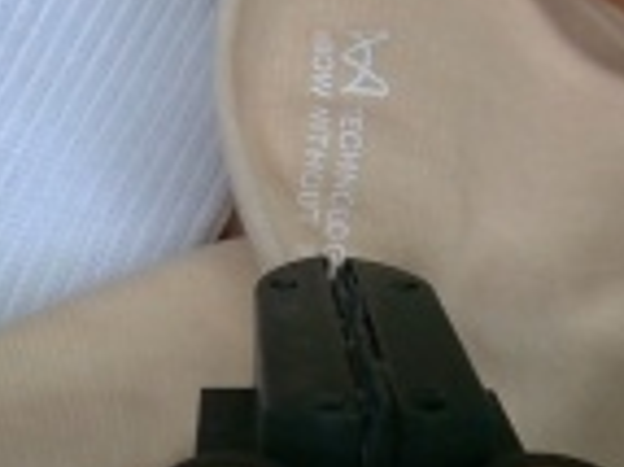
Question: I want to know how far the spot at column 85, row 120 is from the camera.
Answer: The spot at column 85, row 120 sits about 14.7 cm away.

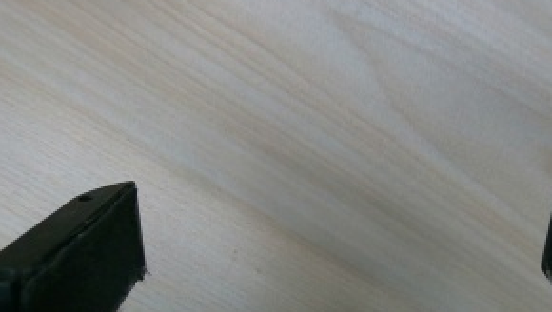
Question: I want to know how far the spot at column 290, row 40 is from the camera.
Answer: The spot at column 290, row 40 sits about 14.0 cm away.

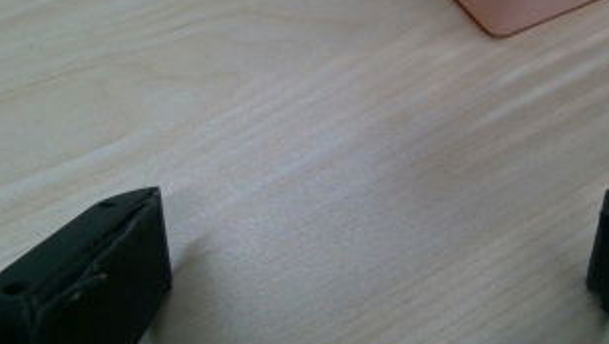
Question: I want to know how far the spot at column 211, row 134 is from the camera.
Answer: The spot at column 211, row 134 sits about 12.0 cm away.

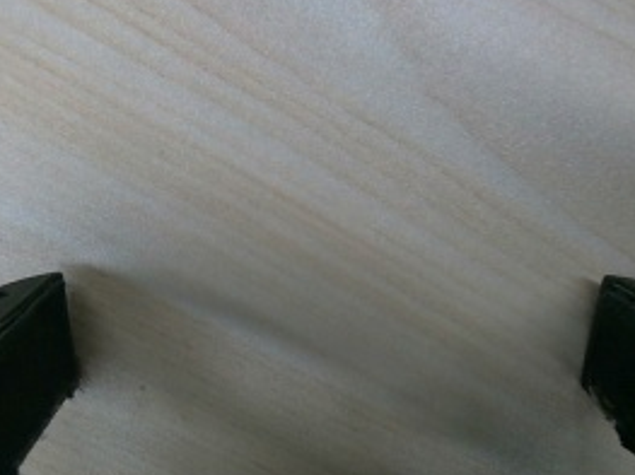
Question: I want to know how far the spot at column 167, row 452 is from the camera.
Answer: The spot at column 167, row 452 sits about 9.5 cm away.

